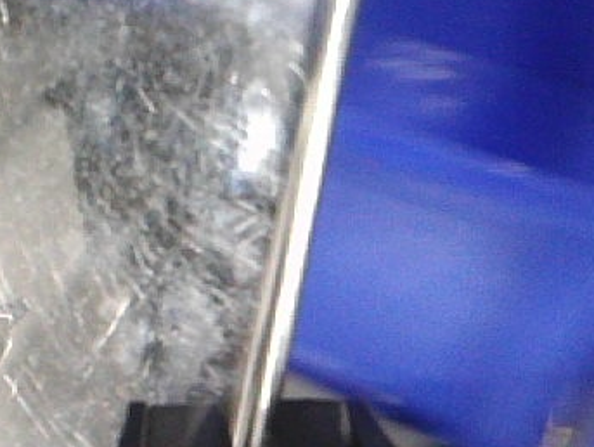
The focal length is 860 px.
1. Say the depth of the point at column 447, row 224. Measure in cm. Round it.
roughly 33 centimetres
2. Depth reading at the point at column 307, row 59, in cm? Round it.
roughly 14 centimetres
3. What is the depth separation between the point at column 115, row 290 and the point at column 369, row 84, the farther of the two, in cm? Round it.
roughly 53 centimetres
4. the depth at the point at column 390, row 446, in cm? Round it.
roughly 10 centimetres
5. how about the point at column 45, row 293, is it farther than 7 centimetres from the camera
yes
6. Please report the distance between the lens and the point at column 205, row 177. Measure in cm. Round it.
roughly 14 centimetres
